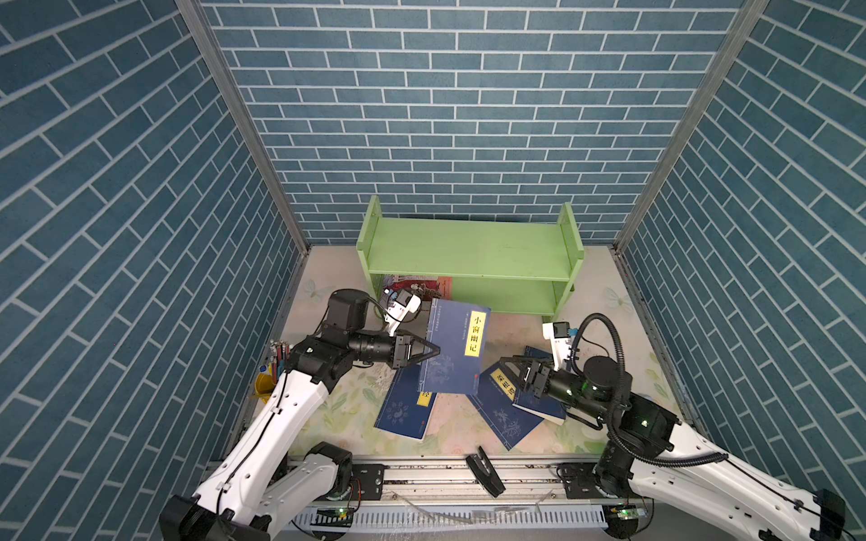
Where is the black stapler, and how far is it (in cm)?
(482, 468), 76.0 cm
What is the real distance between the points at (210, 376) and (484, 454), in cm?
67.2
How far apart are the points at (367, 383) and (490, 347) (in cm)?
35.9
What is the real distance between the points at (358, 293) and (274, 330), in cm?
64.3
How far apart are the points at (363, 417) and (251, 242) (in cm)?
59.4
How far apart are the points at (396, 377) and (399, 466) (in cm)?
21.7
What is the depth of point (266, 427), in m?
0.442
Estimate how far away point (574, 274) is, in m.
0.776
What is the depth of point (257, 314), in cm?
99.5
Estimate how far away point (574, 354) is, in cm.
62.7
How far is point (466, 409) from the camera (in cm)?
86.6
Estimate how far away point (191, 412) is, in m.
0.733
